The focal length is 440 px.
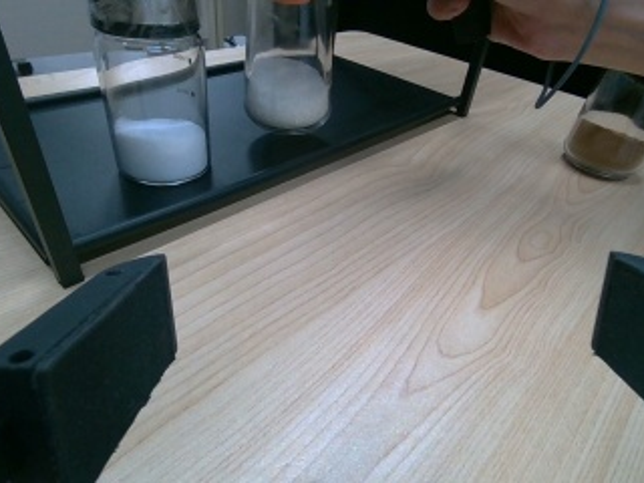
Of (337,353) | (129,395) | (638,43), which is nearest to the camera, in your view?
(129,395)

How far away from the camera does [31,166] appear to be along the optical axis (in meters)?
0.19

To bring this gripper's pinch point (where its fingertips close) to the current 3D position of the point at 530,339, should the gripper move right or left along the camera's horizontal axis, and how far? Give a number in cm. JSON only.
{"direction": "right", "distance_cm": 9.8}

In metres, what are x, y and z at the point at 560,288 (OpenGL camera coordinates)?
(0.147, -0.029, -0.263)

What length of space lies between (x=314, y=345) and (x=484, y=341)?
89mm

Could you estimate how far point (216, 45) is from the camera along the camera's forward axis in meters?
1.73

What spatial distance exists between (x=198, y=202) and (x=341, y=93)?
0.25 meters

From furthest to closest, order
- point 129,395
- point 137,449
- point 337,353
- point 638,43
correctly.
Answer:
point 638,43, point 337,353, point 137,449, point 129,395

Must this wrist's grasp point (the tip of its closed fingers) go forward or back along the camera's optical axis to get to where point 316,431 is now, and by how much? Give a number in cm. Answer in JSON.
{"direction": "forward", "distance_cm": 6.8}

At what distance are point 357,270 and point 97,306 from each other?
0.20 metres

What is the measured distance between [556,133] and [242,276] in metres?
0.39

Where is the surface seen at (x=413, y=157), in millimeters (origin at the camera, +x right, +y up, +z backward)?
(81, 74, -384)

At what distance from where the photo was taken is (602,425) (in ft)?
0.63

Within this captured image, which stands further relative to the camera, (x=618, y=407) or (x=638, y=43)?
(x=638, y=43)

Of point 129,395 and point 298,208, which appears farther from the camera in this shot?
point 298,208

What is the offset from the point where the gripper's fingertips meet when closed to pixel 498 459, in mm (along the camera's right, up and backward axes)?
(59, -82, -64)

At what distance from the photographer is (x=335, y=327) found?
226 mm

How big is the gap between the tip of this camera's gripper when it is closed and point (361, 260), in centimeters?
15.7

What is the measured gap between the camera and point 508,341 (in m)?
0.23

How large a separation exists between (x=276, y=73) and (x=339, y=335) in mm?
208

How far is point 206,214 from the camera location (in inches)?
11.57

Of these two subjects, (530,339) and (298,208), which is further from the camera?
(298,208)

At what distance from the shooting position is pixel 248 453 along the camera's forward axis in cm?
17.1

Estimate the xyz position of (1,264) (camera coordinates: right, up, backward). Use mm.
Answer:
(-177, -13, -245)

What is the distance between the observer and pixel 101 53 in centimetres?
25.2

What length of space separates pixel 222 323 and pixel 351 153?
0.671 feet

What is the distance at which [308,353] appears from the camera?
8.35 inches
